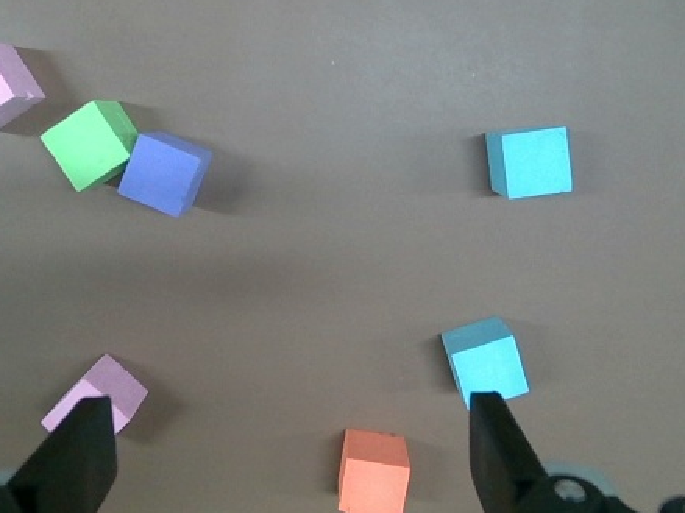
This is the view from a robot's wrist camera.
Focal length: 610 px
In Hebrew reading order, which of the cyan block at (x=528, y=159) or the green block at (x=91, y=144) would be read last? the green block
Would turning the camera left swing it toward or away from the green block at (x=91, y=144)? toward
Suppose the picture is shown in a mirror. Does the cyan block at (x=528, y=159) then appear on the right? no
